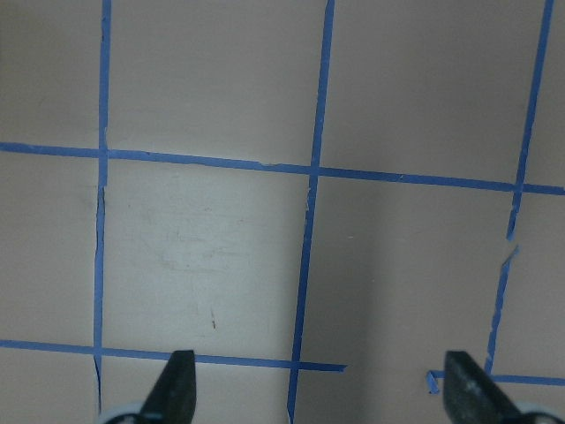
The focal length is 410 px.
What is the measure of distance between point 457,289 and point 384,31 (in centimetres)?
31.1

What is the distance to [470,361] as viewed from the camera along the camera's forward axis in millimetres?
134

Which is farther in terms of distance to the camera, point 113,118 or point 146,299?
point 146,299

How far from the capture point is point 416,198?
477 mm

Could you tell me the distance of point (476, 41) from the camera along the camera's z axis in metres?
0.454

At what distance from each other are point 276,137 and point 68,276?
11.54 inches

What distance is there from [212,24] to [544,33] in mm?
369

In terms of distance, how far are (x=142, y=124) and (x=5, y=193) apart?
177mm

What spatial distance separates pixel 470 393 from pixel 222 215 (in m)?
0.378

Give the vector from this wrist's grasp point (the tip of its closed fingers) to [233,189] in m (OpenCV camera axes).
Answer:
(-0.072, -0.085, 0.311)

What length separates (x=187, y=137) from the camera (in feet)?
1.514

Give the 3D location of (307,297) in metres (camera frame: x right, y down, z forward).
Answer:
(0.027, 0.100, 0.492)

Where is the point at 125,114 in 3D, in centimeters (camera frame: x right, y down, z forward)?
(-17.7, -11.1, 45.6)

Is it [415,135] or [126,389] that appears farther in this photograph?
[126,389]

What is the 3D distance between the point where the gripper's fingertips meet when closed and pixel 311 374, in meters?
0.374

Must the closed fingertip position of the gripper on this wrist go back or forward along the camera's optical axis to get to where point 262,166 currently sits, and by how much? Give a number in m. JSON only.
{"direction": "forward", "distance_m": 0.308}

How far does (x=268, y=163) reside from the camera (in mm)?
468

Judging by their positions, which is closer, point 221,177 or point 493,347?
point 221,177

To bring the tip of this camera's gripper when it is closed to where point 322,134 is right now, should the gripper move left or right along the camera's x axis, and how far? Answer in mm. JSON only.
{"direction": "right", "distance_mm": 30}

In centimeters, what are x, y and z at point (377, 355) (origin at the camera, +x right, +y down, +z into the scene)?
(11.4, 17.5, 50.5)

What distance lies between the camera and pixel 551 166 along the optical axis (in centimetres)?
47.6

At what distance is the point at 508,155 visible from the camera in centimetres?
47.3

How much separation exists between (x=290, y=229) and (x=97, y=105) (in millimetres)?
257

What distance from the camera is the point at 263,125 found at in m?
0.462

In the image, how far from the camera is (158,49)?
0.447 metres
